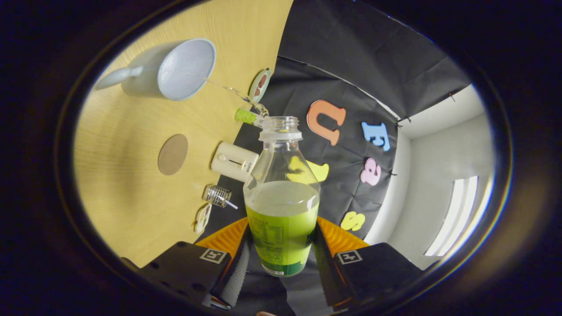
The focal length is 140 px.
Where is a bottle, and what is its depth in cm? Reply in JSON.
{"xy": [282, 187], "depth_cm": 9.6}
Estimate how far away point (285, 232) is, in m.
0.093
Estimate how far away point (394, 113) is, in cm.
105.0
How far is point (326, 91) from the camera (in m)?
0.877
